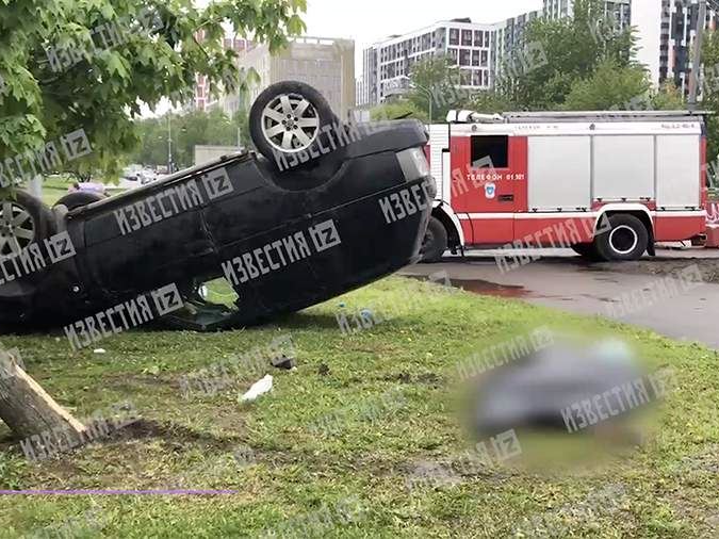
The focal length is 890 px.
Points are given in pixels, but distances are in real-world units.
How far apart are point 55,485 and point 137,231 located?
4059 mm

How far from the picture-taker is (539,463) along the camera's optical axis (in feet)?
15.4

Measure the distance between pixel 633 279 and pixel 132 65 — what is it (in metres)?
9.56

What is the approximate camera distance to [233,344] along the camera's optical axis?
8.28 m

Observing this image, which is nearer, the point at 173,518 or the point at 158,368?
the point at 173,518

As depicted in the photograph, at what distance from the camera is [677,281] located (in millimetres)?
13737

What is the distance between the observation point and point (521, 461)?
4.73 m

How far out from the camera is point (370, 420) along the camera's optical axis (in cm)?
569

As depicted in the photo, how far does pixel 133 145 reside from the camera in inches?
309

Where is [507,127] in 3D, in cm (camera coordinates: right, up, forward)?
(272, 261, 1617)

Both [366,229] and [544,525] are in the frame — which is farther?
[366,229]

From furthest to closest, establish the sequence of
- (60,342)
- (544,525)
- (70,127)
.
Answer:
(60,342), (70,127), (544,525)

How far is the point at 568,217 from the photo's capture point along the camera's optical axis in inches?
643

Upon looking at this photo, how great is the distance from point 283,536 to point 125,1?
13.0 ft

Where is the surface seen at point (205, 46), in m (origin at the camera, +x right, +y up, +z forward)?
(-1.36, 1.96, 7.87)

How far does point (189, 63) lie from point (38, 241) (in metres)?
2.26

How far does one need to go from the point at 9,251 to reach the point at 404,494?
18.4 ft

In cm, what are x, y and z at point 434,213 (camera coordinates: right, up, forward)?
(135, 101, 1601)

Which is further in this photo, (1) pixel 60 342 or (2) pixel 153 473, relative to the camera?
(1) pixel 60 342

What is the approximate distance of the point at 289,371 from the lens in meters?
7.11

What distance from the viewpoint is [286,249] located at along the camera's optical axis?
8.45 meters

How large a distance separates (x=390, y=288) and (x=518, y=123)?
5.38 meters

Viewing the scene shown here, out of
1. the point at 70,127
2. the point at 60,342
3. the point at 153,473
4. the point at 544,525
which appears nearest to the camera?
the point at 544,525
